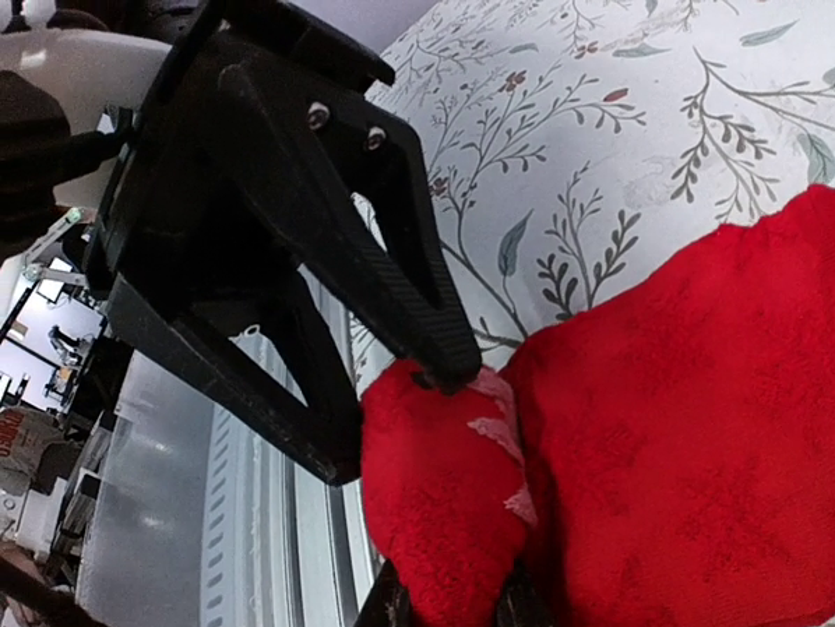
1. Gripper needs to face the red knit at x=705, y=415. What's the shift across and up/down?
right by 4.9 centimetres and up by 3.7 centimetres
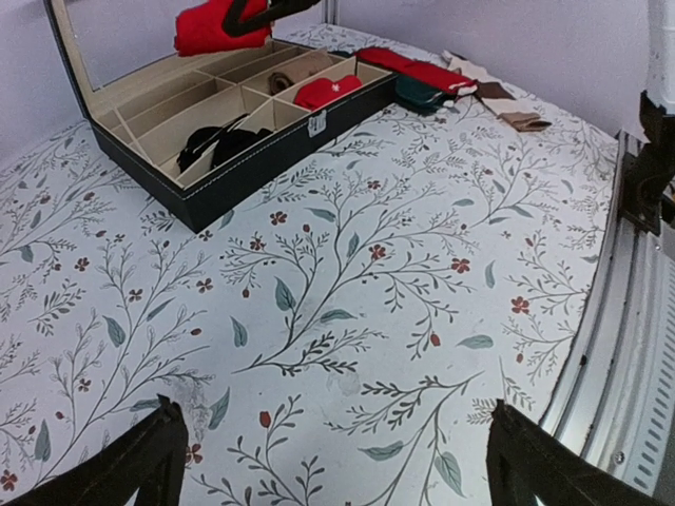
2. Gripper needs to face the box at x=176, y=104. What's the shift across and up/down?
left by 20.2 centimetres and up by 7.8 centimetres
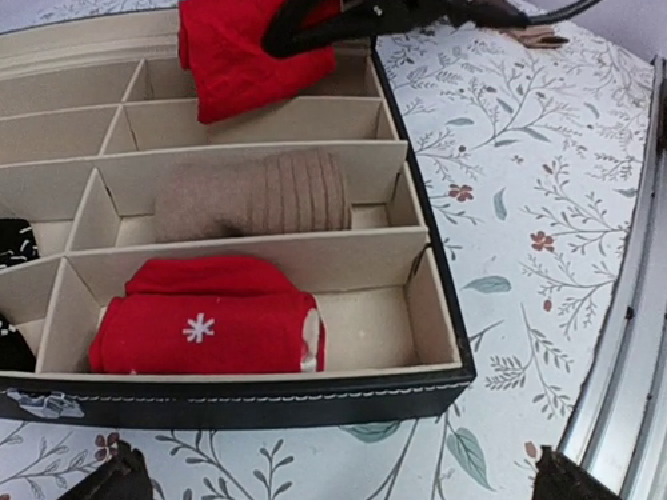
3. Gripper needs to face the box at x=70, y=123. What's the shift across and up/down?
left by 17.2 centimetres and up by 5.6 centimetres
